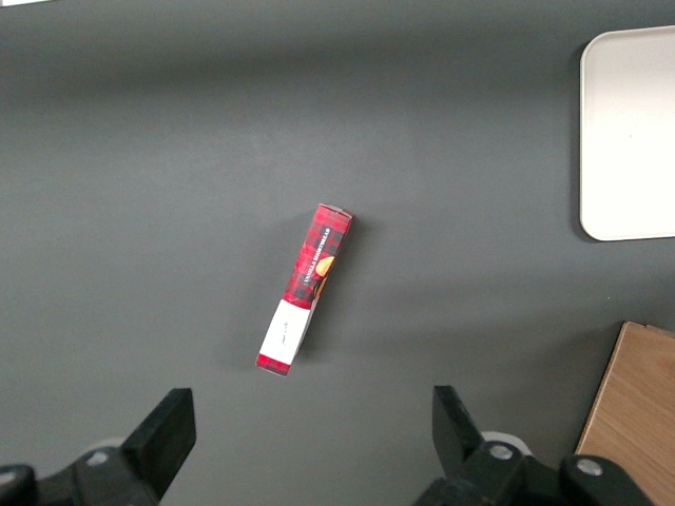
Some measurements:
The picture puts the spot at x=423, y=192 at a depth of 21.4 inches.
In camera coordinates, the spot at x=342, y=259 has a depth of 22.2 inches.
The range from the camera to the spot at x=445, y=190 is 21.4 inches.
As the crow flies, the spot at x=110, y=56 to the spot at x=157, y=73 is 2.6 inches.
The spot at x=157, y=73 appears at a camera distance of 21.0 inches.
